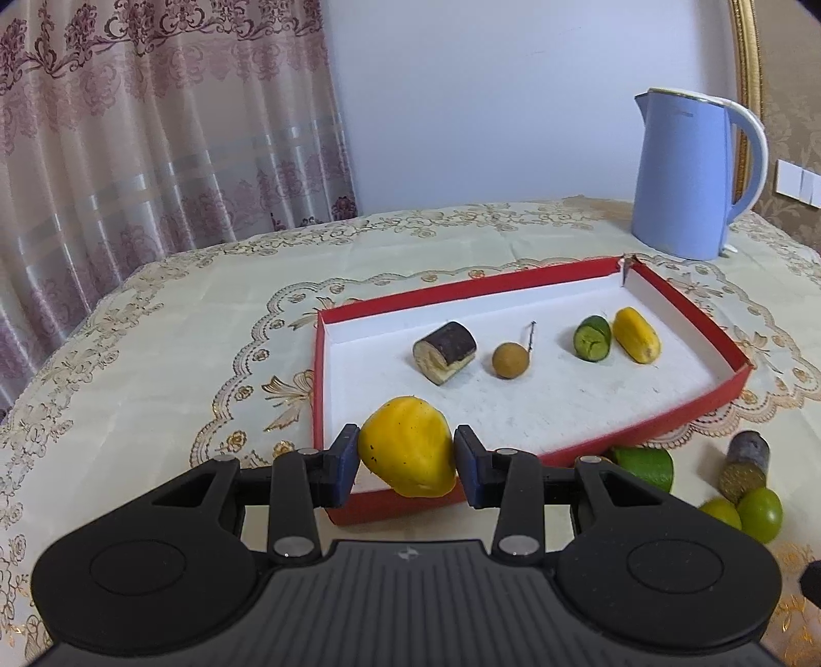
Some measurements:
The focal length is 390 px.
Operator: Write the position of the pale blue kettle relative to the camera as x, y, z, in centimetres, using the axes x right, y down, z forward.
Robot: (37.1, -17.6, 39.1)
